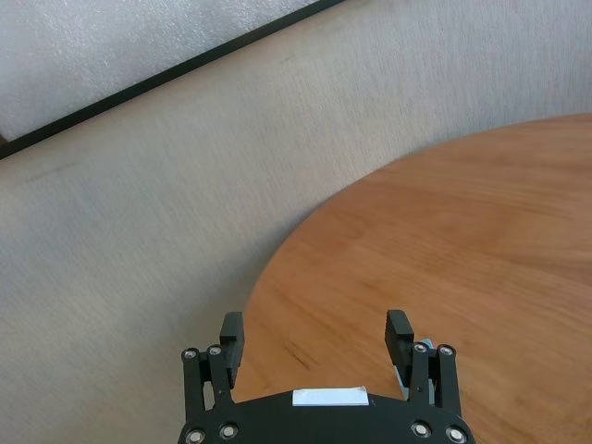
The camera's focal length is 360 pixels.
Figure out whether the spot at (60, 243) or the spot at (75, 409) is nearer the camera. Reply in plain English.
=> Of the spot at (75, 409) and the spot at (60, 243), the one in front from the camera's view is the spot at (60, 243).
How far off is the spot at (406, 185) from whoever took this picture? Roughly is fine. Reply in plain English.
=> Seen from the camera, the spot at (406, 185) lies at a depth of 20 inches.
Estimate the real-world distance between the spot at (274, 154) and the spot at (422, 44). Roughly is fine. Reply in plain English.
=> Straight-line distance, the spot at (274, 154) to the spot at (422, 44): 11 inches.
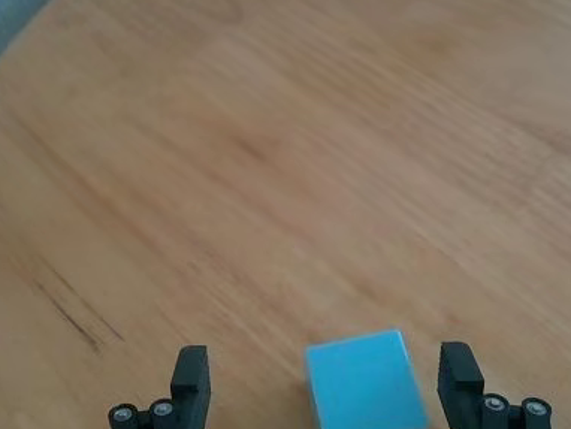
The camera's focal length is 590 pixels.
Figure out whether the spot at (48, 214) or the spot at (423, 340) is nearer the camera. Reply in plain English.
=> Of the spot at (423, 340) and the spot at (48, 214), the one in front from the camera's view is the spot at (423, 340).
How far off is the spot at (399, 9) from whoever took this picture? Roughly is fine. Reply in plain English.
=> Seen from the camera, the spot at (399, 9) lies at a depth of 12 inches.
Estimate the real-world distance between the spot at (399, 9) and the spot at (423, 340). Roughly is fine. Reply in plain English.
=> Straight-line distance, the spot at (399, 9) to the spot at (423, 340): 7 inches.
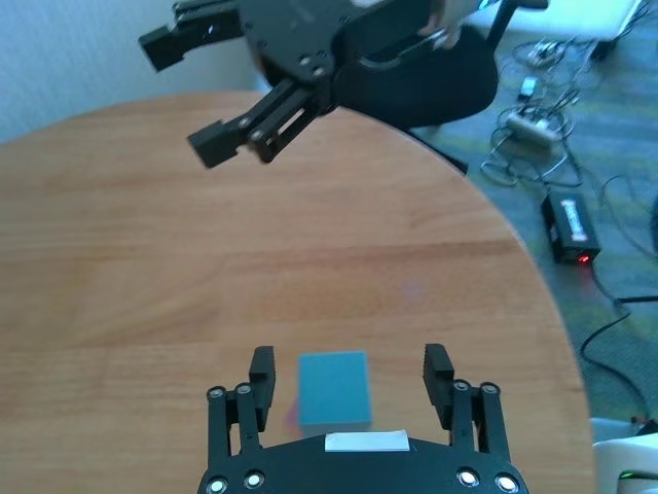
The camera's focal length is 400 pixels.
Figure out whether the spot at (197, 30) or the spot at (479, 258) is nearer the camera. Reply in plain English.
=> Of the spot at (479, 258) and the spot at (197, 30), the one in front from the camera's view is the spot at (197, 30).
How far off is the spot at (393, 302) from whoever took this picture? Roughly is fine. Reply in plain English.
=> Seen from the camera, the spot at (393, 302) lies at a depth of 12 inches.
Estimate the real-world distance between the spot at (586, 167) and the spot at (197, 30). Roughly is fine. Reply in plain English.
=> Straight-line distance, the spot at (586, 167) to the spot at (197, 30): 63 inches.
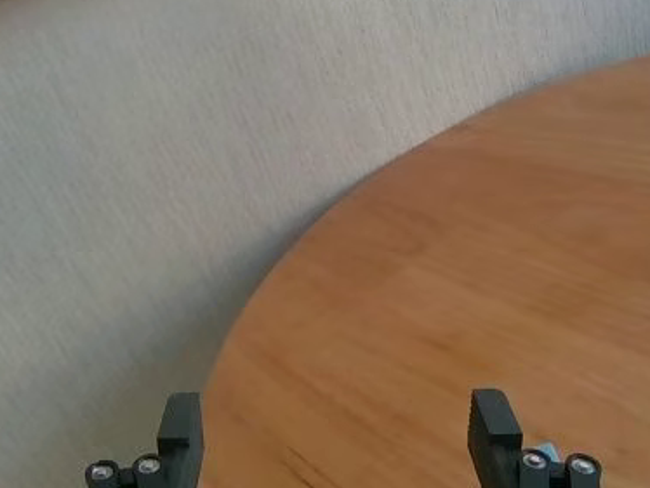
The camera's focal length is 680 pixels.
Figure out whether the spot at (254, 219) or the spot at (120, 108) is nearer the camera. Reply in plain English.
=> Of the spot at (120, 108) and the spot at (254, 219), the one in front from the camera's view is the spot at (120, 108).
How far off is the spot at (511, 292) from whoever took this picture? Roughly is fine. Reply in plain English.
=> Seen from the camera, the spot at (511, 292) lies at a depth of 15 inches.
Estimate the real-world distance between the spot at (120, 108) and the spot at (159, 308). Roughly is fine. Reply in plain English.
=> Straight-line distance, the spot at (120, 108) to the spot at (159, 308): 6 inches.
